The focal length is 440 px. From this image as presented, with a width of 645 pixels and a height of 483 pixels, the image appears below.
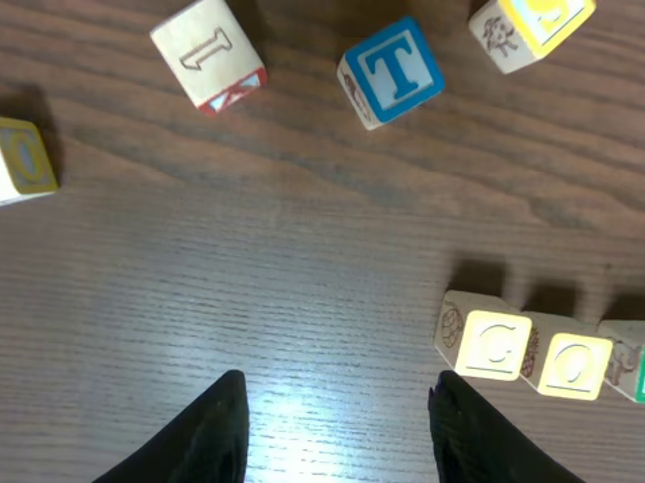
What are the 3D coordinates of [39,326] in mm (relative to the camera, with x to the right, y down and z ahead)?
(-129, 39, 202)

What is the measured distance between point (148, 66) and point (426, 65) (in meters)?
0.116

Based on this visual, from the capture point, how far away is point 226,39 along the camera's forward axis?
158 millimetres

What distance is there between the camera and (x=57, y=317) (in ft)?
0.663

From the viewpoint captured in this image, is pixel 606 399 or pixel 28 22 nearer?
pixel 28 22

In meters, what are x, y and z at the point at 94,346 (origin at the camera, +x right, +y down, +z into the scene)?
(-0.106, 0.049, 0.206)

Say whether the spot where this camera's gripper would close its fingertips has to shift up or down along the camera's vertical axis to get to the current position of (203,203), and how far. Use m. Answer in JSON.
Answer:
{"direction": "up", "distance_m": 0.051}

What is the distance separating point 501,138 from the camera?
0.202 m

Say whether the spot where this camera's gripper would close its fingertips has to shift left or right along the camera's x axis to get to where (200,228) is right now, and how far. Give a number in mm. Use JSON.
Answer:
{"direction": "left", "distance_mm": 57}

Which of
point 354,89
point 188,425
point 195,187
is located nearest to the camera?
point 188,425

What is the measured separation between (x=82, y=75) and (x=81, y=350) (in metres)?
0.123

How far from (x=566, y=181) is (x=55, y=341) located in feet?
0.831

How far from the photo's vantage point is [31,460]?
213 millimetres

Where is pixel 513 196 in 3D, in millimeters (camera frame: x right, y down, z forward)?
(92, -22, 207)

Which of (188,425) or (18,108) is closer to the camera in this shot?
(188,425)

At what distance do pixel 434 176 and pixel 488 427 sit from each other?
151 mm

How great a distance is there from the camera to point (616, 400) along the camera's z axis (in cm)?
23.1

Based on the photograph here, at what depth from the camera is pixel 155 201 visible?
0.644 feet

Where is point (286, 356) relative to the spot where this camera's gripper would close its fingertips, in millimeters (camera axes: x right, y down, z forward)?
(-19, 22, 118)

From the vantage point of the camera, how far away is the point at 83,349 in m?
0.206

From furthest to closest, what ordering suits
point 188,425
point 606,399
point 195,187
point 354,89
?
point 606,399, point 195,187, point 354,89, point 188,425

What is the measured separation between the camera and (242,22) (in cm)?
18.6

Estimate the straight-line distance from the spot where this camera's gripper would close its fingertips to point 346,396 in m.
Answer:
0.132

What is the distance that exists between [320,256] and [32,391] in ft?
0.489

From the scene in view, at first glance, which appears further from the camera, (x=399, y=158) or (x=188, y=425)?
(x=399, y=158)

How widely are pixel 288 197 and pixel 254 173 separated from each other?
18 millimetres

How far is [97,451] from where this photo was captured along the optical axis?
215 millimetres
